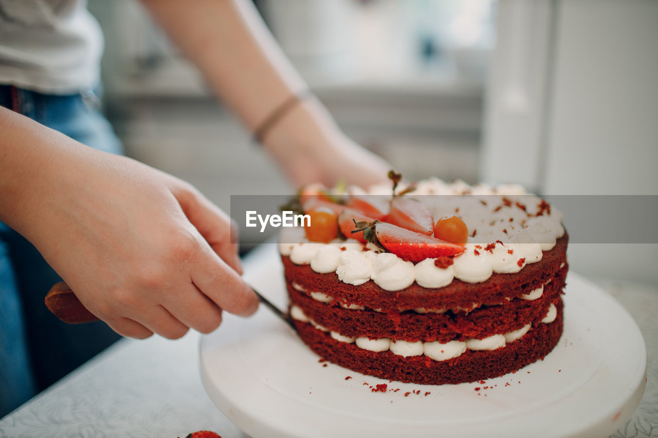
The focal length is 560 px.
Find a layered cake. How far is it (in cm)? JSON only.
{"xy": [427, 279], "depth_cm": 30.2}
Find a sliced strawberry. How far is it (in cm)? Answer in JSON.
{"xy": [413, 243], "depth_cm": 31.0}
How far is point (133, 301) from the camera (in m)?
0.292
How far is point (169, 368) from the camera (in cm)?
37.6
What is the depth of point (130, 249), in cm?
28.3
